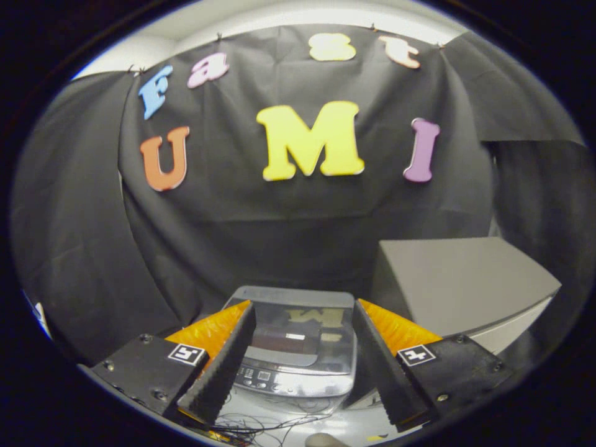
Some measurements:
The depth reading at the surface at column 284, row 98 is 579 mm.
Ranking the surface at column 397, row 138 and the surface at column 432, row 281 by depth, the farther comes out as the surface at column 397, row 138.
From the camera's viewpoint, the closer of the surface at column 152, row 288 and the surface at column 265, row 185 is the surface at column 265, row 185.
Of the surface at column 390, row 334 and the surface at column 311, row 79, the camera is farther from the surface at column 311, row 79.
